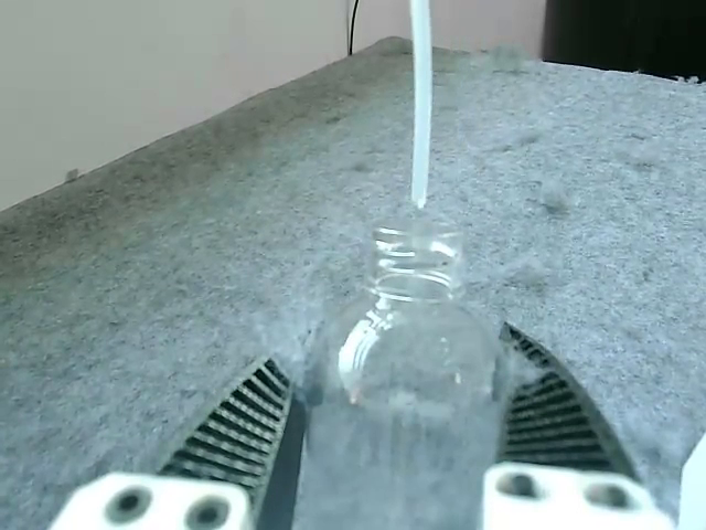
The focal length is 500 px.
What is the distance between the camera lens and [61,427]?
247 millimetres

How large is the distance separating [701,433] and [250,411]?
0.210 meters

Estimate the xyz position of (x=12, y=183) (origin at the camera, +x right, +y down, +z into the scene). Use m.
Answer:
(-0.284, -0.067, 0.418)

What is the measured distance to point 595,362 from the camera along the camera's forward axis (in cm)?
24.9

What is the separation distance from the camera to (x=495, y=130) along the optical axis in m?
0.459

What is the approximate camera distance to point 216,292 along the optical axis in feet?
1.037

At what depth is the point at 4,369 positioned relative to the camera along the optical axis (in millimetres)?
281

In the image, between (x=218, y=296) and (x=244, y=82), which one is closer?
(x=218, y=296)

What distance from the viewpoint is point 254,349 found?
27.5 cm

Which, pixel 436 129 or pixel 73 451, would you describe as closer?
pixel 73 451

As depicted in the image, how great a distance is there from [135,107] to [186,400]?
0.336m

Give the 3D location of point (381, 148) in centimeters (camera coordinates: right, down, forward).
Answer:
(2.6, -10.5, 45.2)

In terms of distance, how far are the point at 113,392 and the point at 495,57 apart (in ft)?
1.836

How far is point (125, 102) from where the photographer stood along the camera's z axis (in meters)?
0.467

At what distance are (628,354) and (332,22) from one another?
54.5 cm

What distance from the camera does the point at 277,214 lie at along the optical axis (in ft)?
1.250

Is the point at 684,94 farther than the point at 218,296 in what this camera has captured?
Yes
